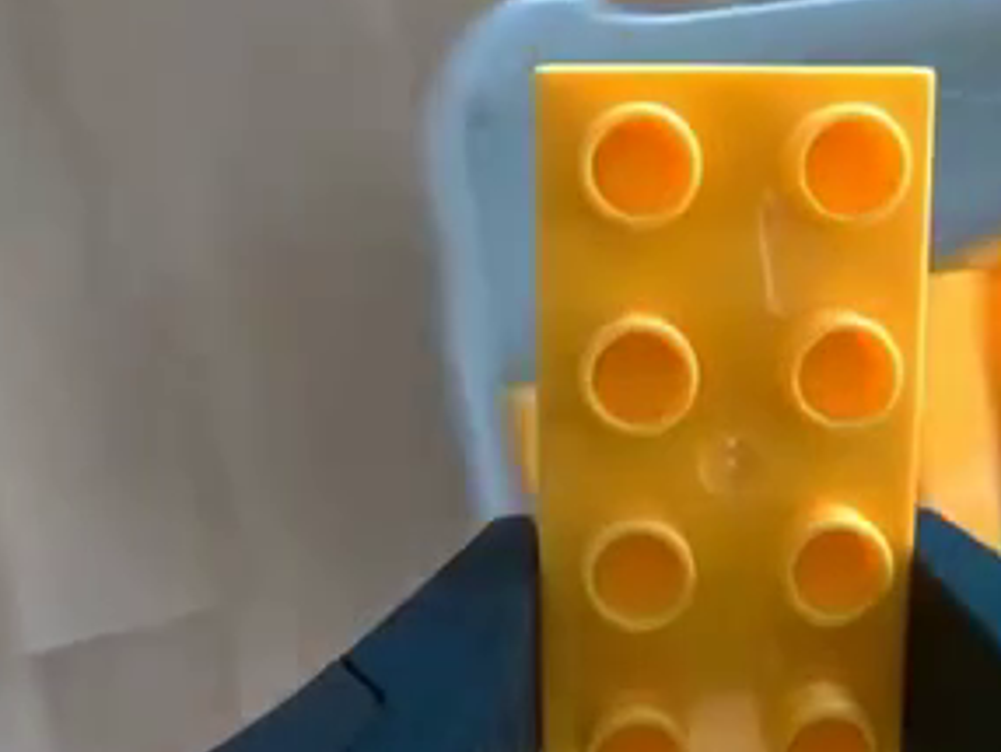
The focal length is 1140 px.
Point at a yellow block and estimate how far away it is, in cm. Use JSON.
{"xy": [729, 173], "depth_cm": 8.8}
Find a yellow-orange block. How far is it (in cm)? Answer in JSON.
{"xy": [964, 456], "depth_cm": 24.2}
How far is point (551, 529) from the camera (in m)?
0.092
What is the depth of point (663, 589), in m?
0.091
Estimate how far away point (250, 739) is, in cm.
6.5
